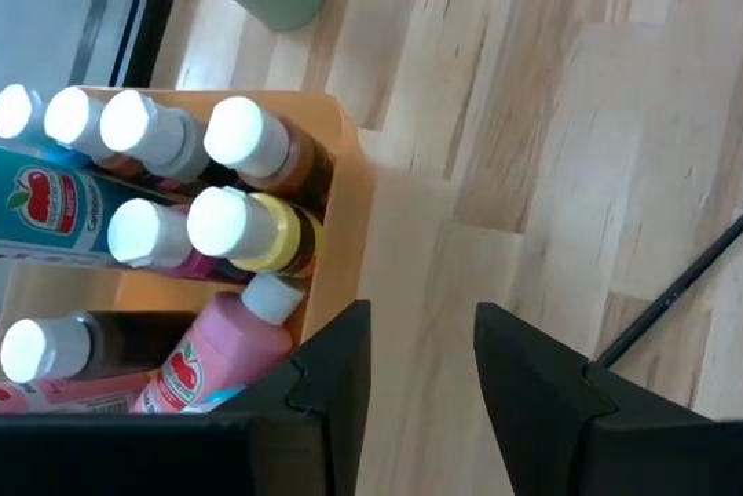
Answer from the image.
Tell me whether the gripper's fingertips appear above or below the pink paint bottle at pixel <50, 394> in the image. Above
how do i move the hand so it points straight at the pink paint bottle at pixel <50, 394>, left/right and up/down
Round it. Left by 7 inches / down by 3 inches
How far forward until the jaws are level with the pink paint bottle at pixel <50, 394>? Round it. About 3 inches
